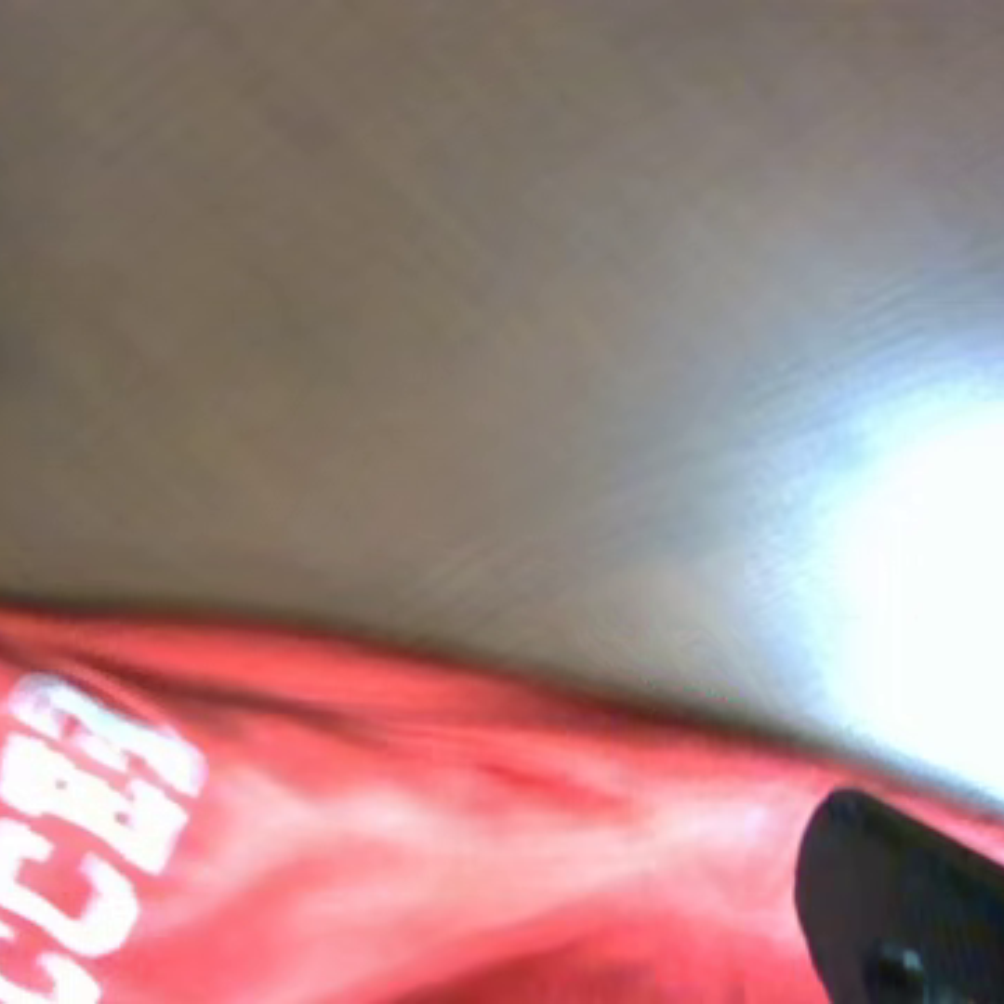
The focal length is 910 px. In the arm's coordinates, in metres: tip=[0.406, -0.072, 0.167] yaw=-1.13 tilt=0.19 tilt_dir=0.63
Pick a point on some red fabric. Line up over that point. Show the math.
Red fabric: at (297, 818)
Where the gripper would land: (404, 478)
Error right in the image ≈ -0.034 m
Error up in the image ≈ -0.113 m
Image right, in the arm's axes = (cos(yaw), sin(yaw)) = (cos(-1.13), sin(-1.13)) = (0.427, -0.904)
Image up, in the arm's axes = (-sin(yaw), cos(yaw)) = (0.904, 0.427)
Move = error right × image right + error up × image up = -0.034 × (0.427, -0.904) + (-0.113) × (0.904, 0.427) = (-0.117, -0.018) m
Goal = tip + move = (0.406, -0.072) + (-0.117, -0.018) = (0.289, -0.090) m
Distance to move = √((-0.117)² + (-0.018)²) = 0.118 m
Already lined up (within 0.02 m)? 0.118 ≥ 0.02, so no
